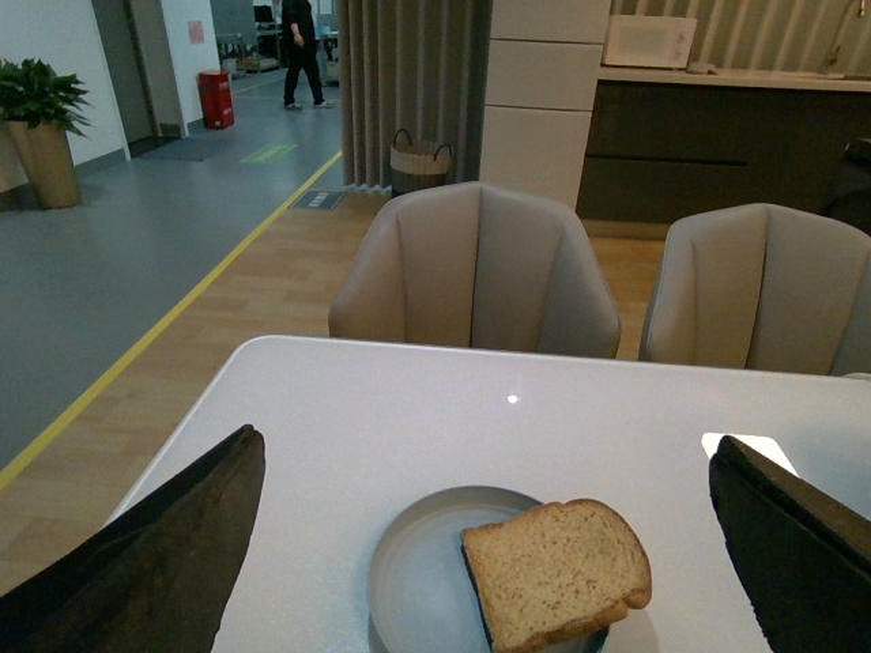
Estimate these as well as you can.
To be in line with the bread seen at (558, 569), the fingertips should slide 9.1 centimetres right.
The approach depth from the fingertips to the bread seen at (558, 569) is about 20.2 centimetres.
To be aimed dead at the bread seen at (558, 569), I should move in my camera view down.
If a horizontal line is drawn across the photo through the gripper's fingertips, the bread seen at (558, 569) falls below it.
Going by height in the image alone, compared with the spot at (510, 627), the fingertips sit higher.
